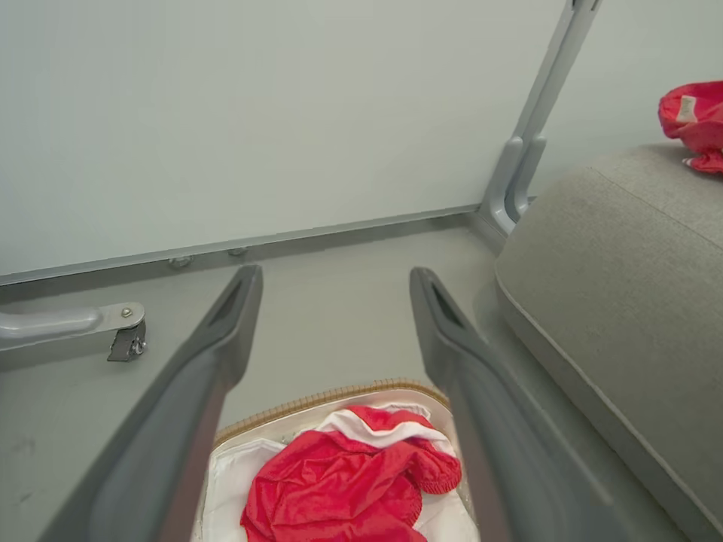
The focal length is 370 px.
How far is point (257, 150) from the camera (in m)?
0.57
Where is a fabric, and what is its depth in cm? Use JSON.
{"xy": [651, 272], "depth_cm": 38.5}
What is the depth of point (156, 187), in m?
0.55
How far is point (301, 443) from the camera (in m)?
0.37
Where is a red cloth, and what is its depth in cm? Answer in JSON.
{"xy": [336, 490], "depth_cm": 36.2}
